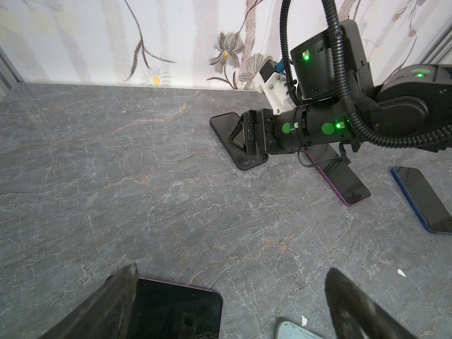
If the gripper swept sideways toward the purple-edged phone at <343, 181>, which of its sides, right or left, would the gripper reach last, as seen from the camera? right
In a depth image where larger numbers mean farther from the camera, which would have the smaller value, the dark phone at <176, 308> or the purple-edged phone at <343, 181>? the dark phone
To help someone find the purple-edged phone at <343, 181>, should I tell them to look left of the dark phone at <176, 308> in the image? no
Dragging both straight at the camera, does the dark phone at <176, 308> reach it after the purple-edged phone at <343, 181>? no
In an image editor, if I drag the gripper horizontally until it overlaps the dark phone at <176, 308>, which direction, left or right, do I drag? left
